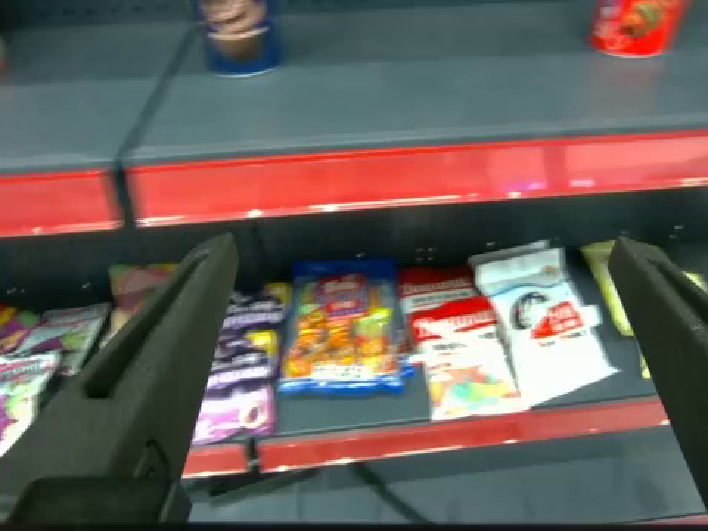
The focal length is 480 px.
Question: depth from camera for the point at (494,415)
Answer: 62.0 cm.

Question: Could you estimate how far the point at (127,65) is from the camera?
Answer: 46.2 cm.

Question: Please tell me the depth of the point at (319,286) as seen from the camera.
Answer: 75.1 cm.

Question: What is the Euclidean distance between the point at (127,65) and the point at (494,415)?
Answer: 57.0 cm.

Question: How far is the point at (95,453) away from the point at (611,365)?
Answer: 72.1 cm.

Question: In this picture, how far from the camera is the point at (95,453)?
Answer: 7.1 cm.

